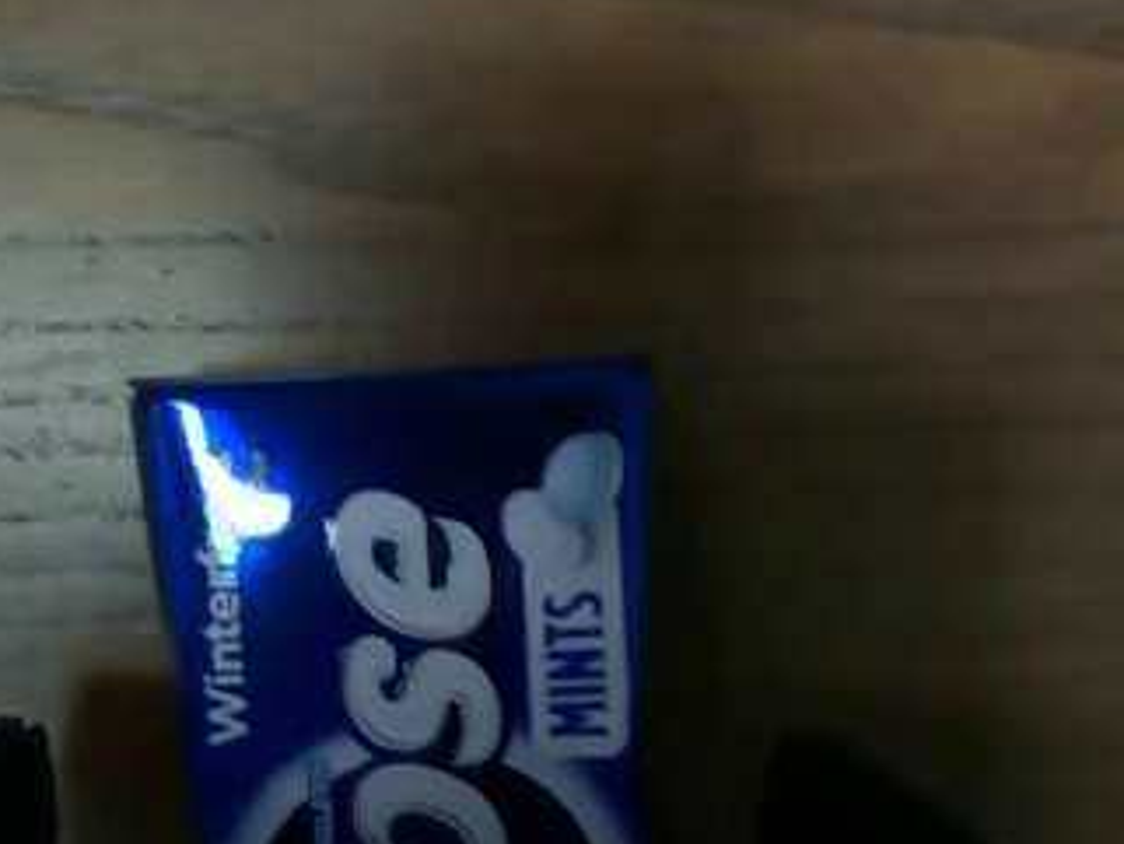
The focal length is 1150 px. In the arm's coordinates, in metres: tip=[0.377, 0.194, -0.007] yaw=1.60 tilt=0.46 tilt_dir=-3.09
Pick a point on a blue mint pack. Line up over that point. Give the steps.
Blue mint pack: at (400, 618)
Where the gripper would land: (424, 730)
Error right in the image ≈ -0.002 m
Error up in the image ≈ 0.014 m
Image right, in the arm's axes = (cos(yaw), sin(yaw)) = (cos(1.60), sin(1.60)) = (-0.029, 1.000)
Image up, in the arm's axes = (-sin(yaw), cos(yaw)) = (-1.000, -0.029)
Move = error right × image right + error up × image up = -0.002 × (-0.029, 1.000) + 0.014 × (-1.000, -0.029) = (-0.014, -0.002) m
Target = tip + move = (0.377, 0.194) + (-0.014, -0.002) = (0.363, 0.192) m
Length of the move = √((-0.014)² + (-0.002)²) = 0.014 m
Already lined up (within 0.02 m)? 0.014 < 0.02, so yes
